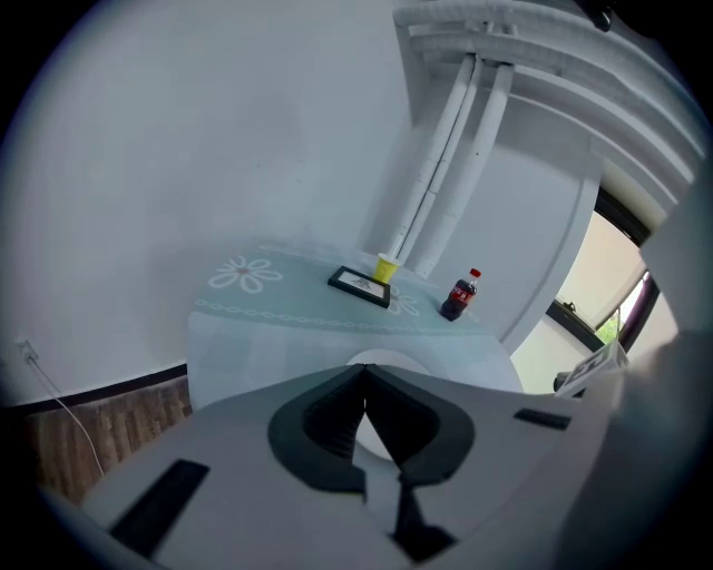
### How far is the spot at pixel (496, 376) from where the picture was taken (centimetres)? Just the number.
28

### whether the spot at pixel (255, 246) is farther from the viewer than the spot at pixel (496, 290)
(Y/N)
N

### If I drew a straight line from the spot at pixel (330, 254) to the spot at pixel (417, 234), how long would it be (centimetres)? Just the number.
44

### Estimate, in the real 3D scene, the distance from the spot at pixel (255, 246) to the spot at pixel (496, 376). Answer in centimetres. Just the number.
69

### Is the spot at pixel (330, 254) nearer the camera than the spot at pixel (417, 234), or is it the reverse?
spot at pixel (330, 254)

